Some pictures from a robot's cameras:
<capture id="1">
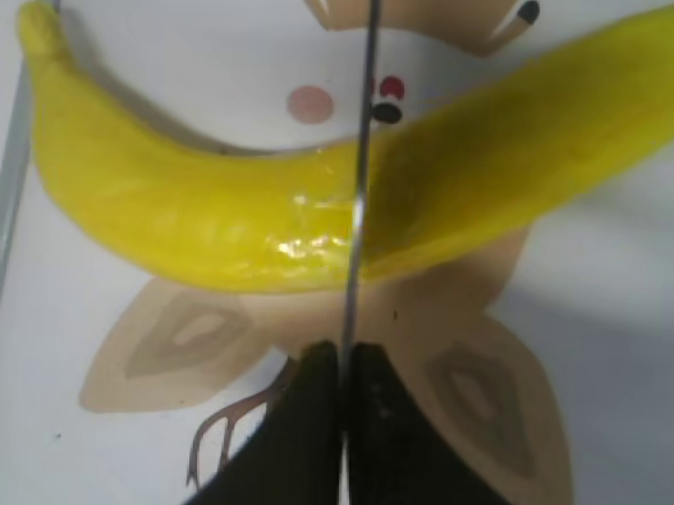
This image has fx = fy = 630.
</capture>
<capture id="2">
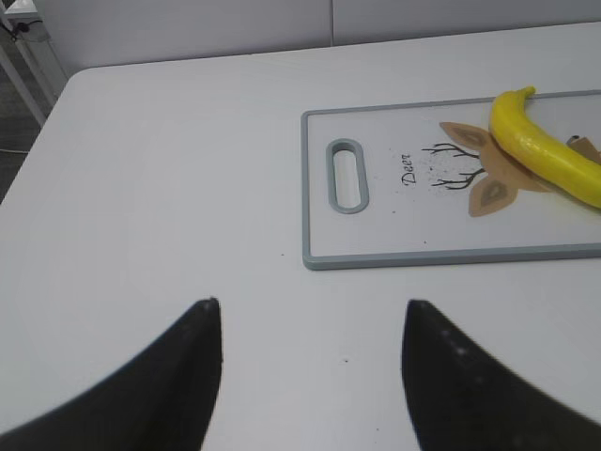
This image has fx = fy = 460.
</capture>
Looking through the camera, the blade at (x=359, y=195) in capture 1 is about 0.140 m away.
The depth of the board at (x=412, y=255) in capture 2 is 0.411 m.
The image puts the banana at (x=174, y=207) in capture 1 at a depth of 0.149 m.
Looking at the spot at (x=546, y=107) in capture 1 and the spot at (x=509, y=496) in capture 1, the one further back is the spot at (x=509, y=496) in capture 1.
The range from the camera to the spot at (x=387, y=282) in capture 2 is 0.402 m.
